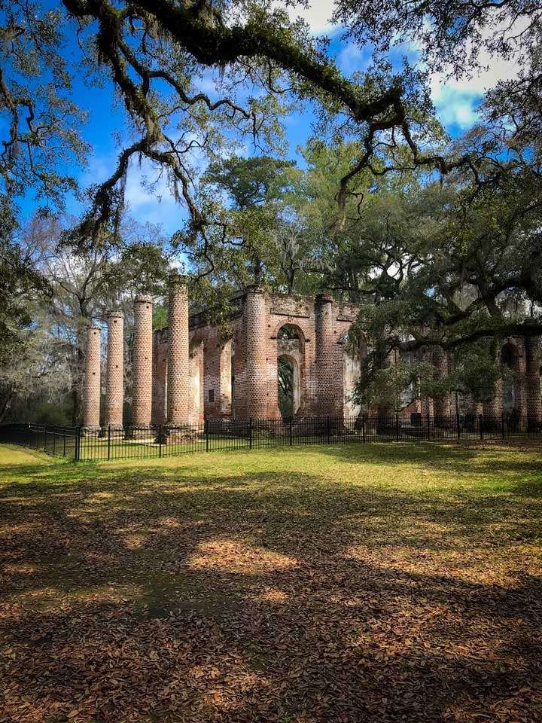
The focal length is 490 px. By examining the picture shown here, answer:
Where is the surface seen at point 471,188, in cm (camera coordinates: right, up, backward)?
(448, 385, -1101)

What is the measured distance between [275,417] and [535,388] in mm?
15652

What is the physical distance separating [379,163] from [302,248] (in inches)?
957

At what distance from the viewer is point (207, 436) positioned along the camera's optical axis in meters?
16.6

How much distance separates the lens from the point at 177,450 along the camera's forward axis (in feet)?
57.9

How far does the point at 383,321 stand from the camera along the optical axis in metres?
18.6

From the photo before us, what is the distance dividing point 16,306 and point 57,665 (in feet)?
58.9

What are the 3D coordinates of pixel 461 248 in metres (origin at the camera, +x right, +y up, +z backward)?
(4.93, 2.94, -12.80)

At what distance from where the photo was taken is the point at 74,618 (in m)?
3.67

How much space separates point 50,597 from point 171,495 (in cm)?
454

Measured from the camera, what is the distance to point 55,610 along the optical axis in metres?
3.81

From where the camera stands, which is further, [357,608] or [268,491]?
[268,491]

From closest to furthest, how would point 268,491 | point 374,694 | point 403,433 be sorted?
point 374,694 < point 268,491 < point 403,433

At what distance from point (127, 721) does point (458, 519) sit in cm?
535

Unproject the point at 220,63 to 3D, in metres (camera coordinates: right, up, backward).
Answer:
(-0.74, 4.38, -7.27)

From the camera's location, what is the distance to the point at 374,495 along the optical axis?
27.5 ft

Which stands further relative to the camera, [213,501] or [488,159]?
[488,159]

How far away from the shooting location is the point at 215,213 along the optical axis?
11.1 meters

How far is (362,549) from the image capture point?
5.32 meters

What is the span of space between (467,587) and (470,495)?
4.59m

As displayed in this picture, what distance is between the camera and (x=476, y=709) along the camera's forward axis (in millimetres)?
2518

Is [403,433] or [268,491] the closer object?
[268,491]

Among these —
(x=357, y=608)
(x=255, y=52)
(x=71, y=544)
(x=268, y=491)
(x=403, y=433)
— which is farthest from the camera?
(x=403, y=433)
